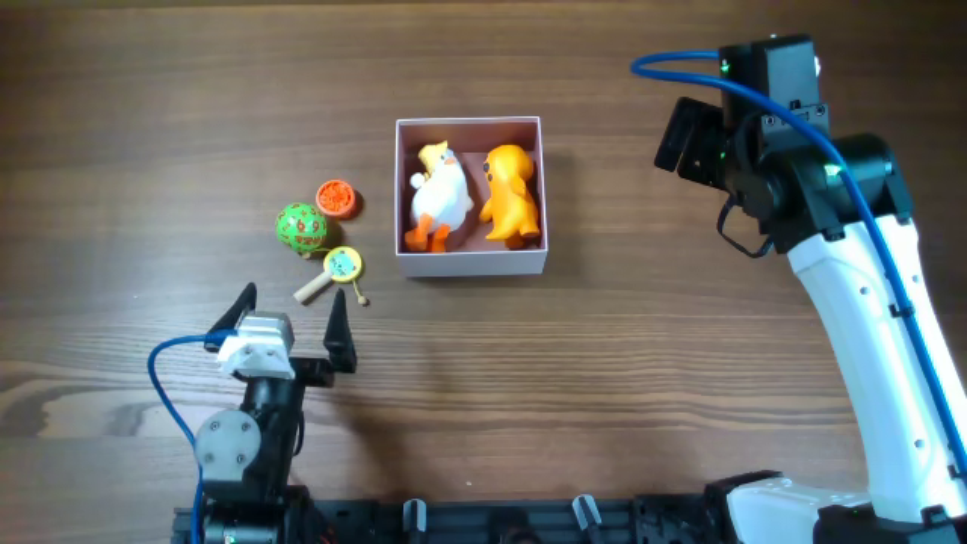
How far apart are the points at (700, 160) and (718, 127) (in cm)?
3.2
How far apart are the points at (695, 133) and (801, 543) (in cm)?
35.1
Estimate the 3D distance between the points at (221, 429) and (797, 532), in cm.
48.5
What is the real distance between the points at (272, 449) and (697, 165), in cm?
46.1
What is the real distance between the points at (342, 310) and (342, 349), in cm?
6.2
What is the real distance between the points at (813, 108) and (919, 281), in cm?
14.0
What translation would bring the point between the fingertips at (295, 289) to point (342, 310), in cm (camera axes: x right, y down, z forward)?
5.2, 2.3, -0.7
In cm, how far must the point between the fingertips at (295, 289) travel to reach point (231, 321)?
7.4
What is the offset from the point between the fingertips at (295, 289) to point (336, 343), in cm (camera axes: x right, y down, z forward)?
5.7, 5.2, -6.2
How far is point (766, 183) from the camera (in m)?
0.45
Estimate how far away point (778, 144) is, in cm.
48.5
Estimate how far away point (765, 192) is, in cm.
45.1
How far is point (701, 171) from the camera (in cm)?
62.0
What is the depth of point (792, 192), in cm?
44.3
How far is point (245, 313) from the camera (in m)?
0.75
